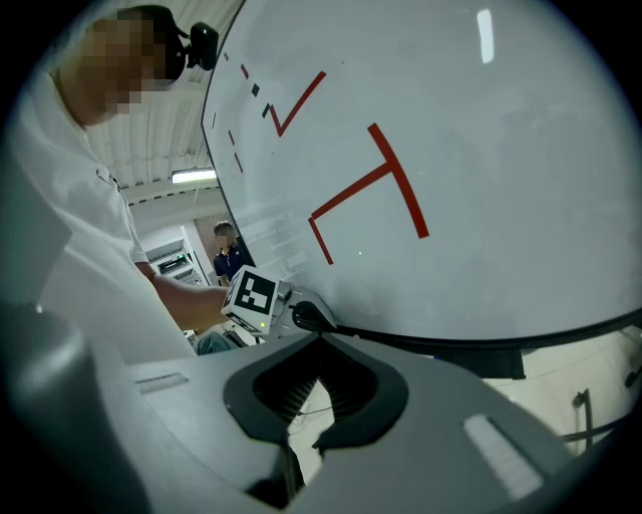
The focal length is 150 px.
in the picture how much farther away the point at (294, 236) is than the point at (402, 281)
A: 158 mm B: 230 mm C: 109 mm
C

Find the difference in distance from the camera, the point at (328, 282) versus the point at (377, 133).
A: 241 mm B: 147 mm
B

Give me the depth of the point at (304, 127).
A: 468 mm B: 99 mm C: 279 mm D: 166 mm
D

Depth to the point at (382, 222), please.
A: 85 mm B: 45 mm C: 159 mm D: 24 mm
C

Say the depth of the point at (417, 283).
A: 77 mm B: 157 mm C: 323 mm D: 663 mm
B

